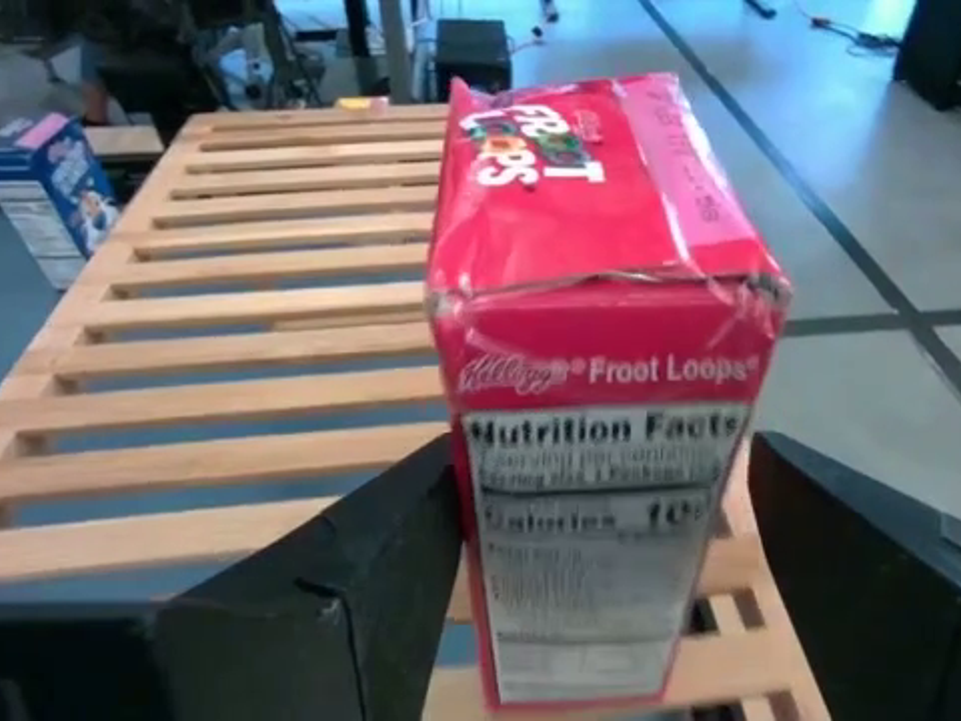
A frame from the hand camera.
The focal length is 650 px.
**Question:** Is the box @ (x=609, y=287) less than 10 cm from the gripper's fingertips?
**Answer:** Yes.

